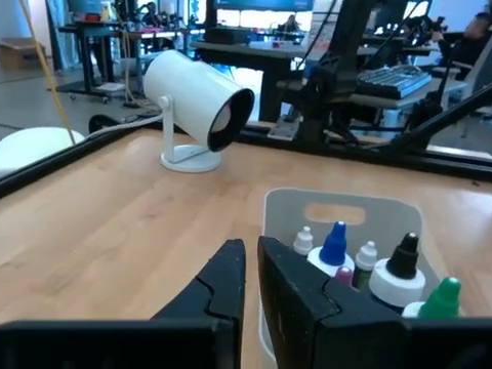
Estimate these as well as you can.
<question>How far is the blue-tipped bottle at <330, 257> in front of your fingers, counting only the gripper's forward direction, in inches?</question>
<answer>3.1in</answer>
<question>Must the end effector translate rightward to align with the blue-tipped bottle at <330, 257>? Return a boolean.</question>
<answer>True</answer>
